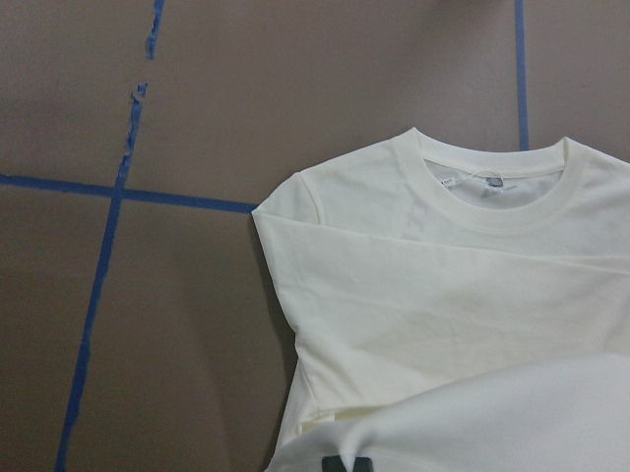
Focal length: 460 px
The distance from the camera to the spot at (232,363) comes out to 402 millimetres.
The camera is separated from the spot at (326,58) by 487 millimetres.
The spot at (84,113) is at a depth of 449 millimetres.
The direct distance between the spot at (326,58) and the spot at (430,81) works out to 114 millimetres.
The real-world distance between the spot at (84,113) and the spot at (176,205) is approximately 133 millimetres.
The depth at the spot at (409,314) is 420 millimetres.
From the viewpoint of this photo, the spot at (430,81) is 490 millimetres away.
